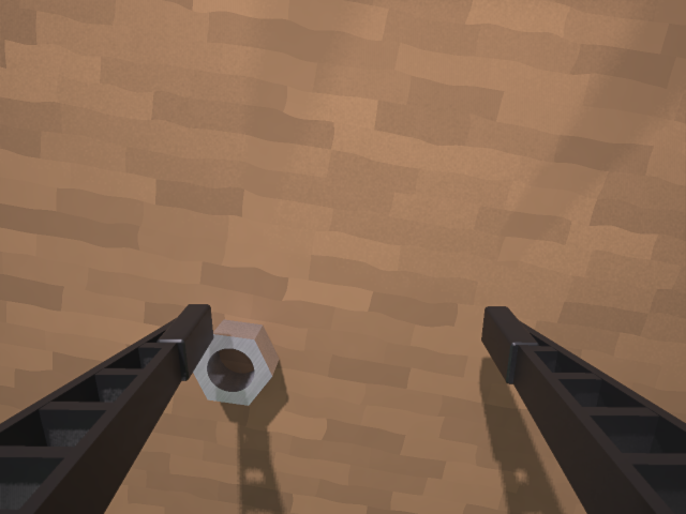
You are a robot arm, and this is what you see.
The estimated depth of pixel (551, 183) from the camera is 15 centimeters.
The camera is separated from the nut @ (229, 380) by 16 centimeters.
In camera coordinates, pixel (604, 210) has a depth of 15 centimeters.
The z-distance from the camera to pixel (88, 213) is 16 centimeters.
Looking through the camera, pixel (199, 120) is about 15 centimeters away.
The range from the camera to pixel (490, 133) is 15 centimeters.
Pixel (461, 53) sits 14 centimeters from the camera.
